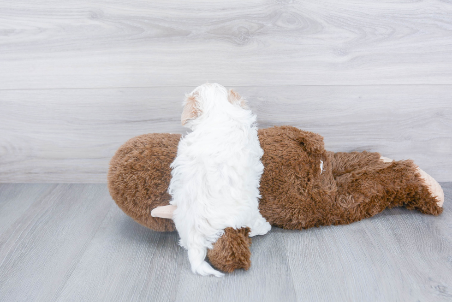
the white fluffy puppy distance from lens: 60.4 cm
the brown plush toy distance from lens: 66.9 cm
camera range to the point at <27, 217>: 76.9 cm
dist the white fluffy puppy at <215, 172> to the brown plush toy at <283, 186>: 12.9 cm
